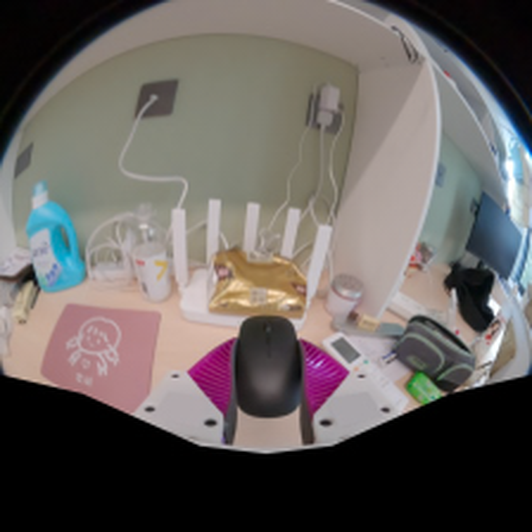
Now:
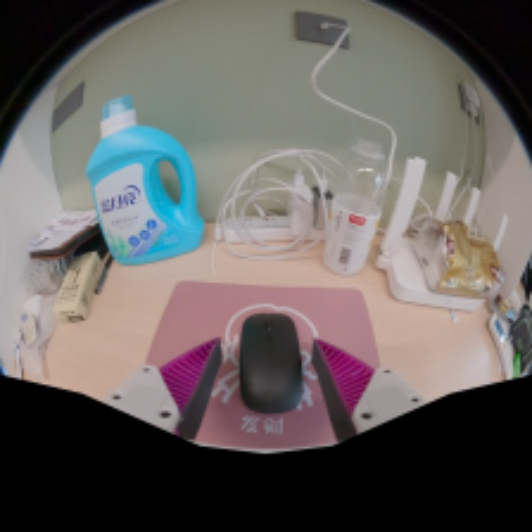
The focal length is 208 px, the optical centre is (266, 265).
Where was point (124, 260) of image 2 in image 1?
[44, 288]
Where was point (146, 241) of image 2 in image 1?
[53, 277]
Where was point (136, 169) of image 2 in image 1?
[46, 233]
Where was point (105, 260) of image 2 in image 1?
[37, 286]
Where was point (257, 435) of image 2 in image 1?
[81, 385]
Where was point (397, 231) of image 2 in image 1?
[180, 266]
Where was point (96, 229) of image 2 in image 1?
[31, 266]
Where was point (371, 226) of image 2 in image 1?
[152, 266]
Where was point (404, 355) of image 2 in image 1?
[176, 360]
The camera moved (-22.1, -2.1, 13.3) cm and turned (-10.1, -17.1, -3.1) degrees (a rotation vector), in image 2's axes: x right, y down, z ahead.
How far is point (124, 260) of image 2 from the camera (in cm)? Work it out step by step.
Same point in image 1: (44, 288)
Lens distortion: too large to triangulate
Estimated depth: about 29.4 cm
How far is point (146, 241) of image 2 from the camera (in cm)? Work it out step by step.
Same point in image 1: (53, 277)
Lens distortion: too large to triangulate
Estimated depth: about 28.2 cm
